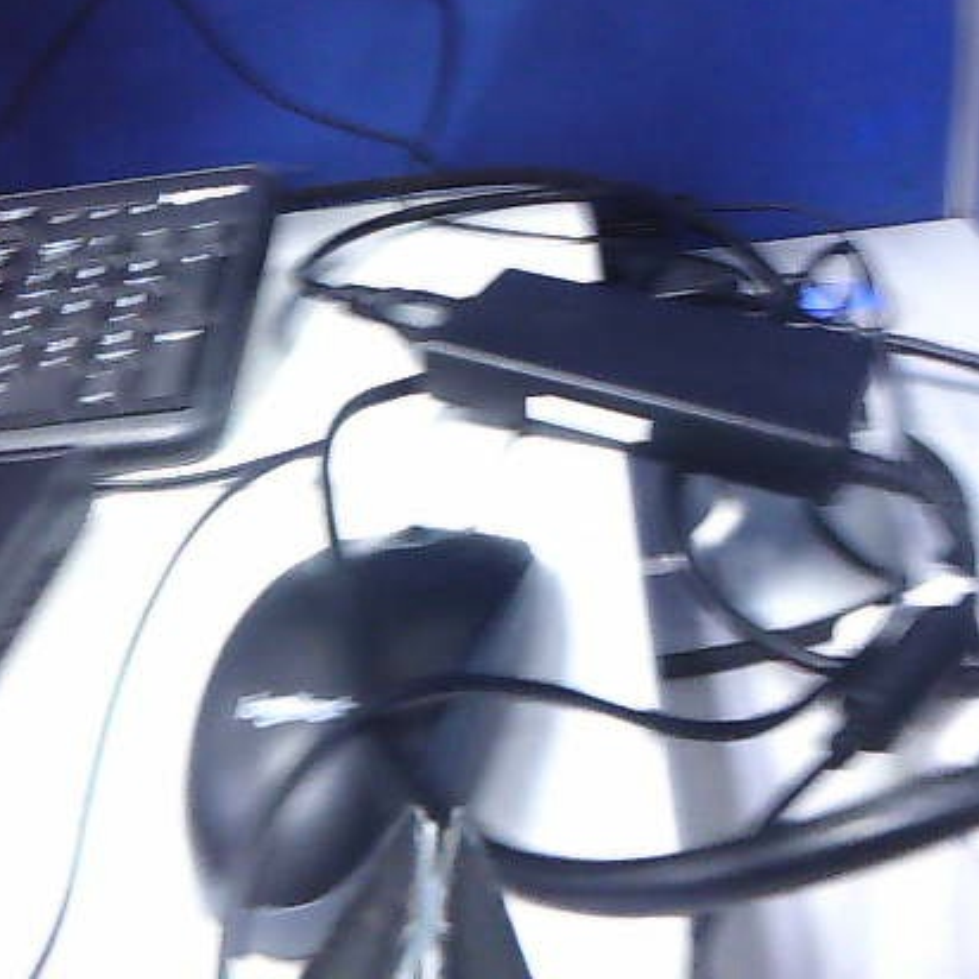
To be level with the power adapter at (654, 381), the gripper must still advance 0.20 m.
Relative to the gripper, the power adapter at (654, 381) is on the right.
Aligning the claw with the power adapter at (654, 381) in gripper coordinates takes 0.04 m to the right and 0.07 m down.
